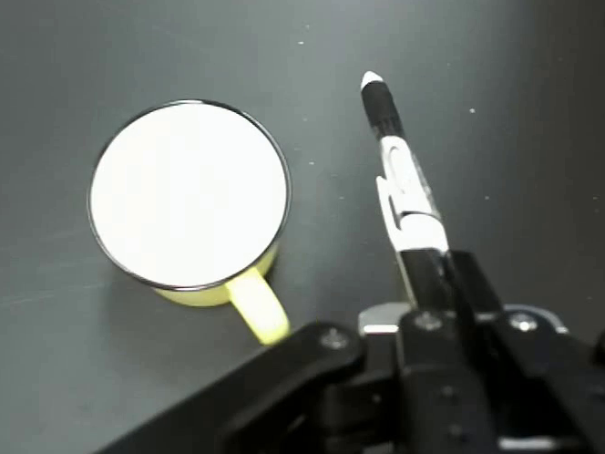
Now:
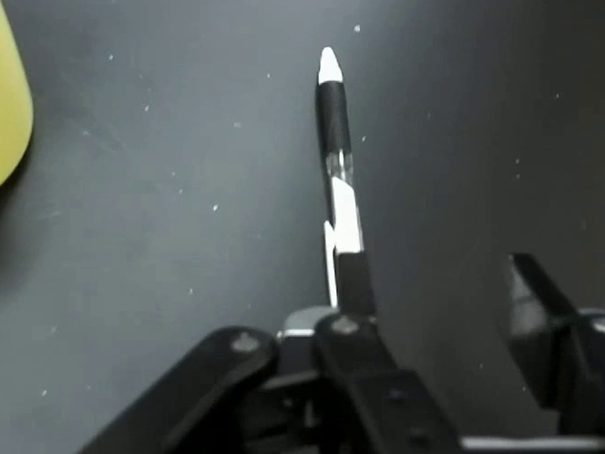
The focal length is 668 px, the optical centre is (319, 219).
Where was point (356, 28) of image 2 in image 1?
[473, 112]
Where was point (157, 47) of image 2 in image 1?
[341, 152]
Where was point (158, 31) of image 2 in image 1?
[340, 139]
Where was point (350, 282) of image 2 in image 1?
on the gripper
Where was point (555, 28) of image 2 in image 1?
out of view
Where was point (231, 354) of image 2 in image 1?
on the gripper
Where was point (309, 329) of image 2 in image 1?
on the gripper
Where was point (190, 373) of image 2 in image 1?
on the gripper
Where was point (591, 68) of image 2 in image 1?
out of view
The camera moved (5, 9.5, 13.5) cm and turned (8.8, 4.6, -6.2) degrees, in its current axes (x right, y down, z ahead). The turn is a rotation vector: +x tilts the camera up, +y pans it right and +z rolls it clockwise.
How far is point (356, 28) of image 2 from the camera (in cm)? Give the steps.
Match in image 1: (473, 112)
Lens distortion: small
With the camera's turn undone = (473, 112) rotated by (-8.8, -4.6, 6.2) degrees = (421, 230)
Shift in y = 230 - 28 = 202 px
Pixels from centre = 230 - 219 = 11 px
Depth = (focal length * move down - pixels from centre * move ahead) / shift = (668 * 9.5 - 11 * 13.5) / 202 = (6346 - 148.5) / 202 = 6197.5 / 202 = 30.7 cm
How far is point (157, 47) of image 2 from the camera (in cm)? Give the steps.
Match in image 1: (341, 152)
Lens distortion: small
With the camera's turn undone = (341, 152) rotated by (-8.8, -4.6, 6.2) degrees = (289, 255)
Shift in y = 255 - 47 = 208 px
Pixels from centre = 255 - 219 = 36 px
Depth = (focal length * move down - pixels from centre * move ahead) / shift = (668 * 9.5 - 36 * 13.5) / 208 = (6346 - 486) / 208 = 5860 / 208 = 28.2 cm
